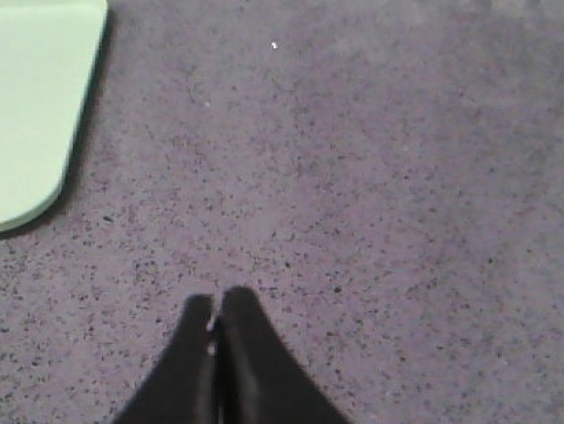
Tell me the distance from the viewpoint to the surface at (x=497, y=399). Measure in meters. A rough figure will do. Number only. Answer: 0.28
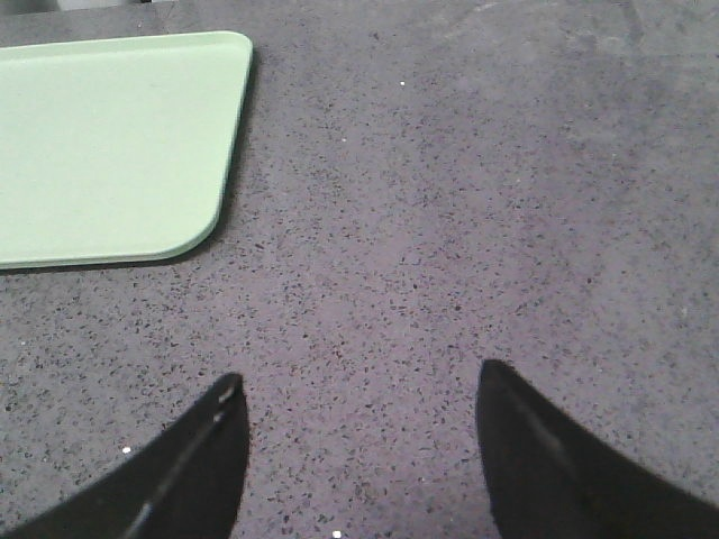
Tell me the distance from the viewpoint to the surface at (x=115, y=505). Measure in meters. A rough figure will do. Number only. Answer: 0.07
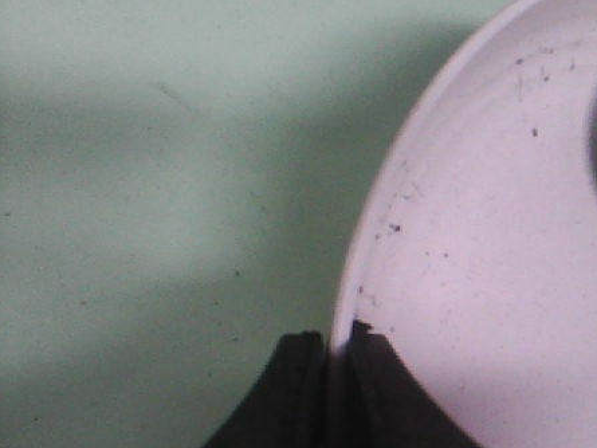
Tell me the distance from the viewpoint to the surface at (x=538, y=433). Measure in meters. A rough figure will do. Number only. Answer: 0.17
